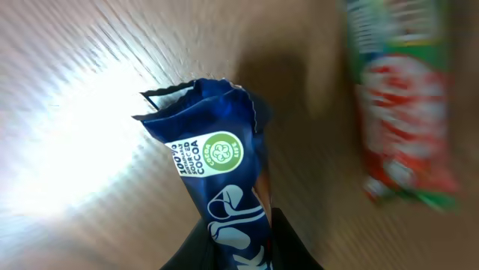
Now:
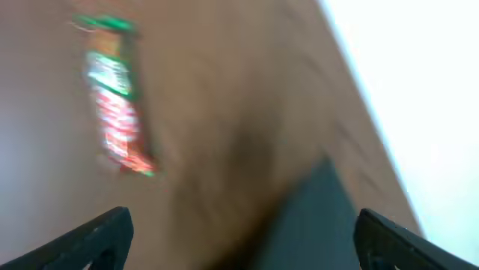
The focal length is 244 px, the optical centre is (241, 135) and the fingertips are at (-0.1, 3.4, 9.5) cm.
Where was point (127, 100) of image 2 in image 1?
[426, 67]
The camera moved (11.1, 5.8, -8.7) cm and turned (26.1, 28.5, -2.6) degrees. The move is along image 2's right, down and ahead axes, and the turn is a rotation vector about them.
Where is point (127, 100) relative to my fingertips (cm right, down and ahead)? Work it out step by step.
Match in image 1: (426, 67)
Lens distortion: small
With the camera's turn undone = (426, 67) rotated by (-26.1, -28.5, 2.6) degrees = (276, 189)
Disparity in x = 276 - 127 = 149 px
Pixels from centre = 276 - 241 = 35 px
Depth = (focal length * move right - pixels from centre * move ahead) / disparity = (244 * 11.1 - 35 * (-8.7)) / 149 = (2708.4 - (-304.5)) / 149 = 3012.9 / 149 = 20.2 cm
Right of the camera = (x - centre x) * depth / focal length = (127 - 241) * 20.2 / 244 = -9.4 cm
Down from the camera = (y - centre y) * depth / focal length = (100 - 135) * 20.2 / 244 = -2.9 cm
Offset = (right, down, depth) - fingertips = (-9.4, -2.9, 20.2) - (-0.1, 3.4, 9.5) = (-9.3, -6.3, 10.7) cm
Would closing now pinch that exact spot? no
